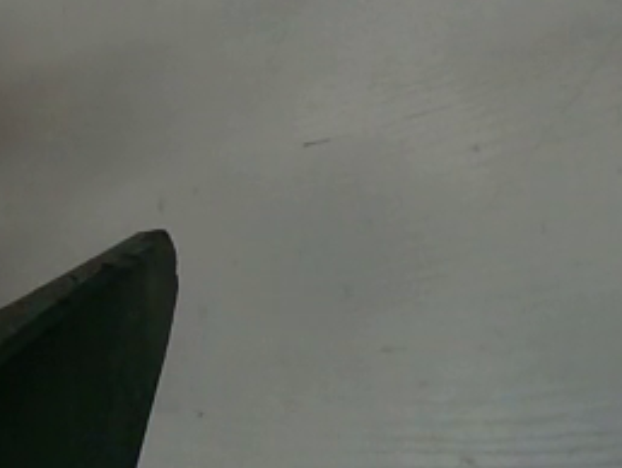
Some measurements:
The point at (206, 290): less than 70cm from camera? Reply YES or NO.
YES
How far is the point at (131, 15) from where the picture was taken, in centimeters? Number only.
31.2
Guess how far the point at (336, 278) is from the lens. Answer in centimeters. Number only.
27.1
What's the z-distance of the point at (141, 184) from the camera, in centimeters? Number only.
31.3
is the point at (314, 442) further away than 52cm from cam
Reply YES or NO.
NO
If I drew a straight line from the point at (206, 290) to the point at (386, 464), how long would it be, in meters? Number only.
0.077
